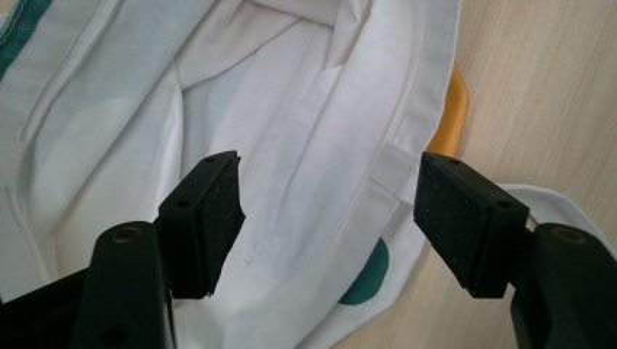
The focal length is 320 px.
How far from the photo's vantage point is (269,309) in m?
0.205

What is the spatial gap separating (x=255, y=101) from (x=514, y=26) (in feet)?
0.585

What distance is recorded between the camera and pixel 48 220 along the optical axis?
7.82 inches

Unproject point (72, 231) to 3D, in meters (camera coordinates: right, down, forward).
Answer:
(-0.166, 0.040, 0.220)

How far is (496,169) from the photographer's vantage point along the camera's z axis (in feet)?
0.669

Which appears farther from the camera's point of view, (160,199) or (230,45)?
(230,45)

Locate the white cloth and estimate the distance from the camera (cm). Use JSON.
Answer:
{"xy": [291, 109], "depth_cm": 22.0}

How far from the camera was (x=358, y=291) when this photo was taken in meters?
0.192

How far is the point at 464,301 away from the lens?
0.677ft

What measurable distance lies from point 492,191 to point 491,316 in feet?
0.557

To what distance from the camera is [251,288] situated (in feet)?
0.733

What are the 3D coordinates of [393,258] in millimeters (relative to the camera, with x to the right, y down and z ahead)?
(52, 51, 191)

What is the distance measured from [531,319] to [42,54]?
8.51 inches

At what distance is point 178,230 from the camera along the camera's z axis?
2.86 inches

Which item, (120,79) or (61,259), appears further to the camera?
(61,259)

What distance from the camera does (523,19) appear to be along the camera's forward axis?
0.202 m

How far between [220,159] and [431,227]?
0.226 ft
